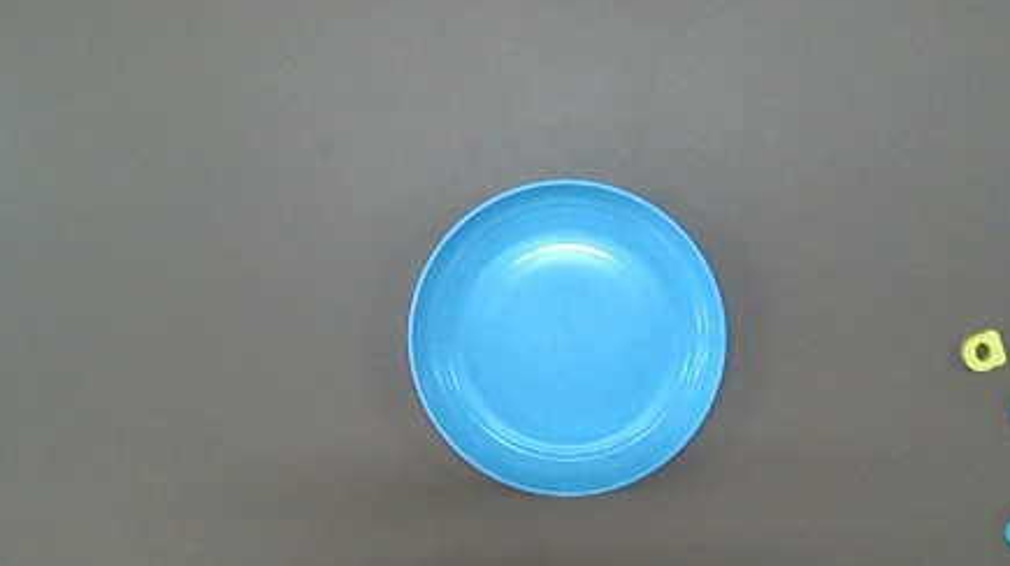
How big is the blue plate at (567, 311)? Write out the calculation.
True size ~ 19.6 cm
Edges: (409, 338), (725, 338)
Apparent size = 725 - 409 = 316 px
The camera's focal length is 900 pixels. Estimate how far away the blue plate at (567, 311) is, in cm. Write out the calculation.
Distance from the camera = focal length * true size / apparent size = 900 * 19.6 / 316 = 55.8 cm
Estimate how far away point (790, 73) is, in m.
0.564
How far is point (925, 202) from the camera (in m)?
0.569
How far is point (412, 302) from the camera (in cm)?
58.6
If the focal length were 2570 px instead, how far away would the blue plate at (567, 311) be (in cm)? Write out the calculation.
Distance from the camera = focal length * true size / apparent size = 2570 * 19.6 / 316 = 159.4 cm
